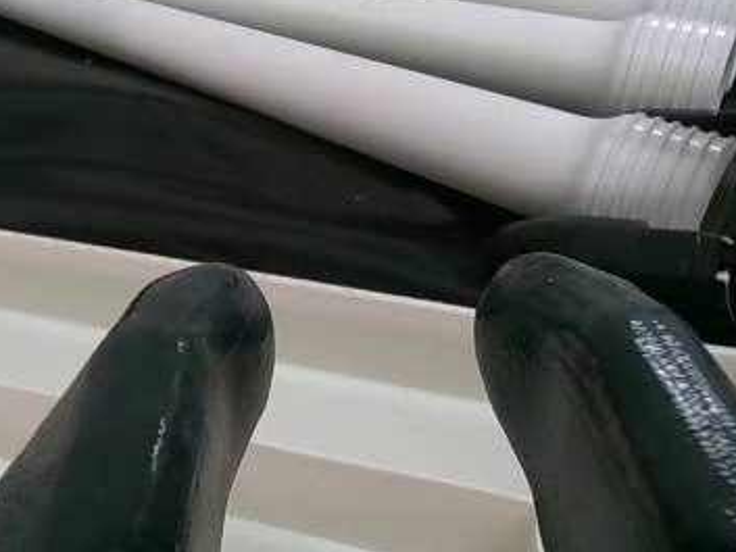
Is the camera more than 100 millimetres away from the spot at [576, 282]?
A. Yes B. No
B
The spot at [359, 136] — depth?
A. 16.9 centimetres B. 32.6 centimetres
B
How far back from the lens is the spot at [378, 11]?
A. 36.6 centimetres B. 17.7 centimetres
A
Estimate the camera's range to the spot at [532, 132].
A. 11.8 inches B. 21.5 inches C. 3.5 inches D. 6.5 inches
A
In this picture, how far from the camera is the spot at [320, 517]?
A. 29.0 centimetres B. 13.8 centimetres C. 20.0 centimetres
C
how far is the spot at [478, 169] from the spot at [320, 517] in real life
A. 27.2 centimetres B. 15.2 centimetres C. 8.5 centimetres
B
